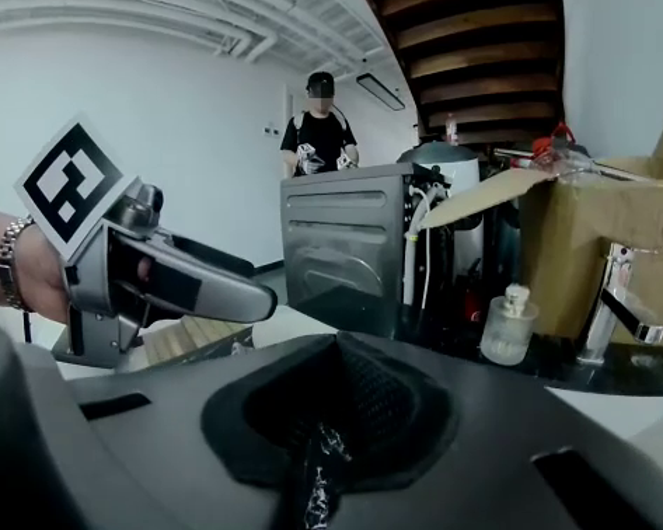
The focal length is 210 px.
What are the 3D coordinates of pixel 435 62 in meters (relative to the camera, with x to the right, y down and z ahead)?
(0.798, -1.523, 1.067)

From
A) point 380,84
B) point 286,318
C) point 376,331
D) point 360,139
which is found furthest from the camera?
point 360,139

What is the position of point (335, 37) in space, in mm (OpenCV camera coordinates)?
(13, -2043, 1266)

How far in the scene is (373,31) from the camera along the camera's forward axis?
1.196 metres

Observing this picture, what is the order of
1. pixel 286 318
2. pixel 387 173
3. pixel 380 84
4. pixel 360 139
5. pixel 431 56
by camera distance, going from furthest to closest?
pixel 360 139 → pixel 380 84 → pixel 431 56 → pixel 387 173 → pixel 286 318

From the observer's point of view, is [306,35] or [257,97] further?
[257,97]

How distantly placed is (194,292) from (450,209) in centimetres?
43.4

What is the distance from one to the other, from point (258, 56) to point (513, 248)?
279.3 cm

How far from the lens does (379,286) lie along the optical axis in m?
0.595

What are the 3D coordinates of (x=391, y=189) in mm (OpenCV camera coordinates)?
(150, -184, 489)

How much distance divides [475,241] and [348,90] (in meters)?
2.772

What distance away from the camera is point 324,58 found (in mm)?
1768

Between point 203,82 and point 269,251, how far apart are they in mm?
1788

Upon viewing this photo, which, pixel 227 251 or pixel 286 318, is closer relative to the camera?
pixel 286 318

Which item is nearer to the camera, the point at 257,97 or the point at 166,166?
the point at 166,166

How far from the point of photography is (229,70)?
1.391 meters

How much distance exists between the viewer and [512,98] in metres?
1.071

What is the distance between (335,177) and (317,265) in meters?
0.309

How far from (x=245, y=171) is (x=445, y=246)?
1.875 m

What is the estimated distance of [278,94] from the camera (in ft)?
6.024

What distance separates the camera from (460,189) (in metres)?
0.994

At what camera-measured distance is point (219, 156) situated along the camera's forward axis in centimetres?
163.2

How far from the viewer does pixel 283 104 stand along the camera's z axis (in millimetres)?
1931
